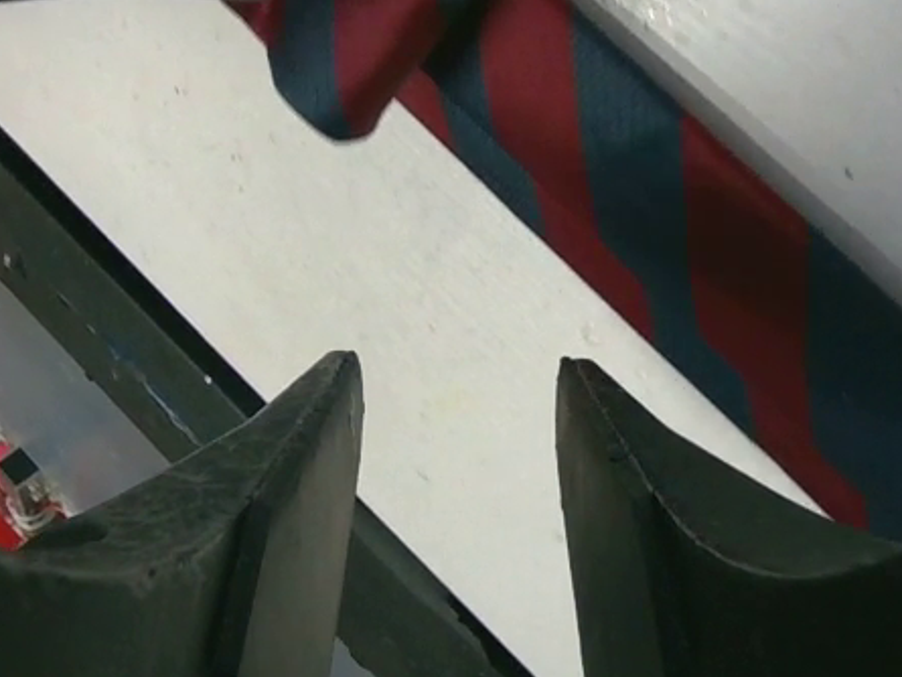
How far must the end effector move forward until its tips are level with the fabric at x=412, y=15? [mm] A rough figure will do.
49 mm
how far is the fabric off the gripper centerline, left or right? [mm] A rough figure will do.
7 mm to the left
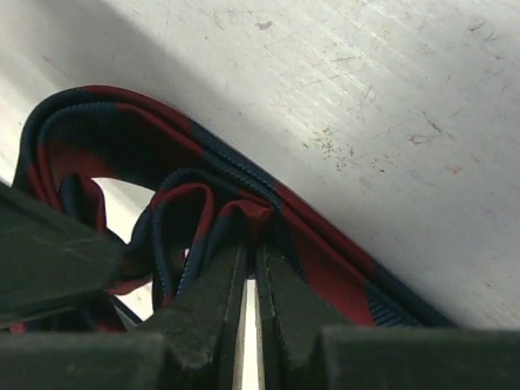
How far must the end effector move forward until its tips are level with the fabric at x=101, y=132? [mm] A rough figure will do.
27 mm
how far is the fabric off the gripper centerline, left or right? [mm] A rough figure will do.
44 mm to the left
